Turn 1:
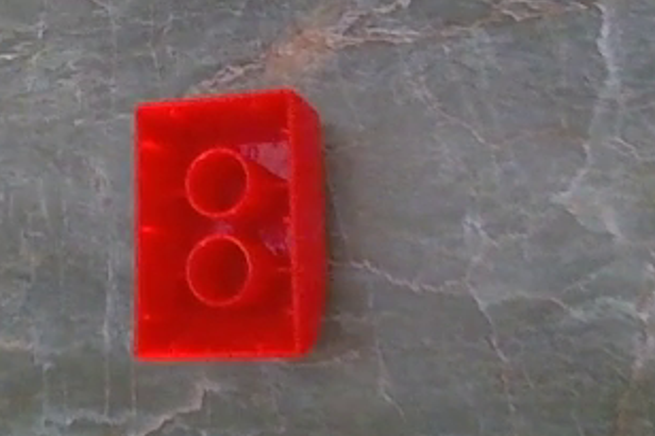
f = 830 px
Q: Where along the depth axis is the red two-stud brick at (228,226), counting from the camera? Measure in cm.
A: Around 15.6 cm
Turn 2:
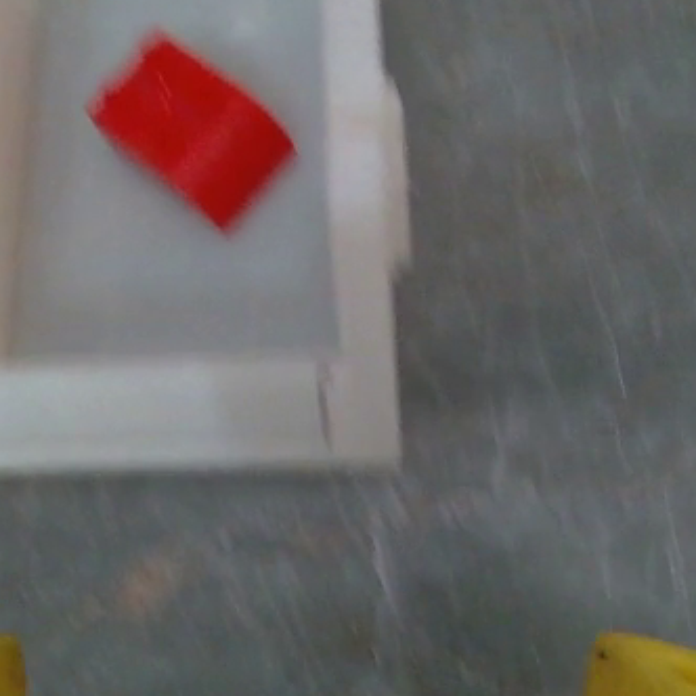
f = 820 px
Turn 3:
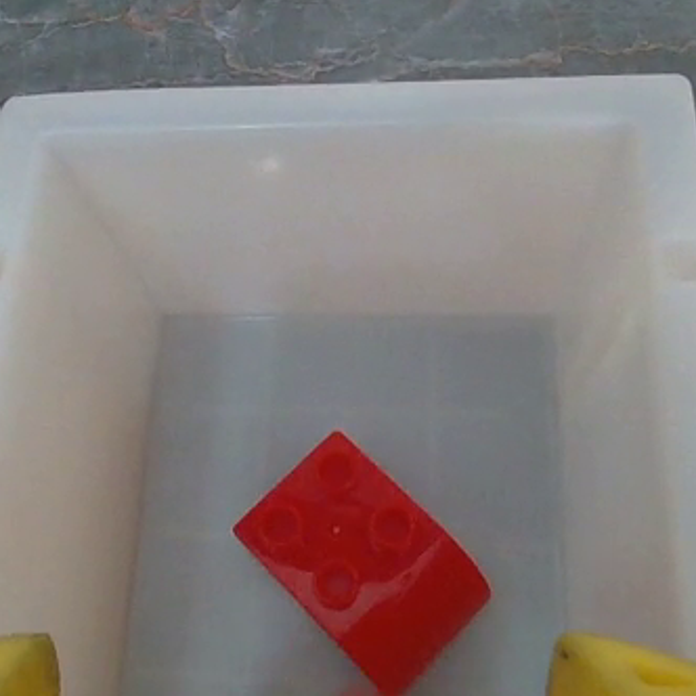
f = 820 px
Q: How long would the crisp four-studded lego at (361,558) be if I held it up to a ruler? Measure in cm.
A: Around 4.7 cm
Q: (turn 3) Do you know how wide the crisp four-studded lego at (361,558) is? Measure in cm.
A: Around 3.1 cm
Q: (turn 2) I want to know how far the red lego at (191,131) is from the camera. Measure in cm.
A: Around 21.8 cm
